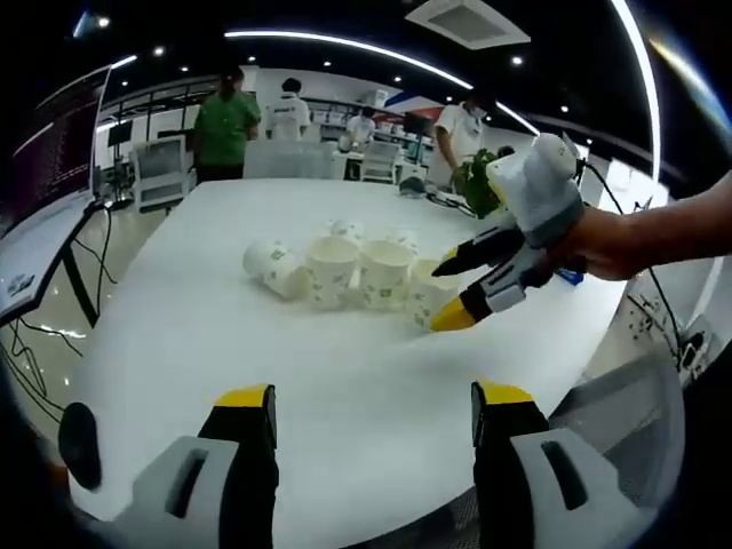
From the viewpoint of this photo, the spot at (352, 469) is 0.16 m away.
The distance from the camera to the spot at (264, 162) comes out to 0.97 m.
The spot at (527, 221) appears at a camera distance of 0.15 m.
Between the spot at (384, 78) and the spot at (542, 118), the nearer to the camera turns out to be the spot at (542, 118).
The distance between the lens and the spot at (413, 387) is 0.25 m.
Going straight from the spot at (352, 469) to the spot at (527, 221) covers 0.25 m.
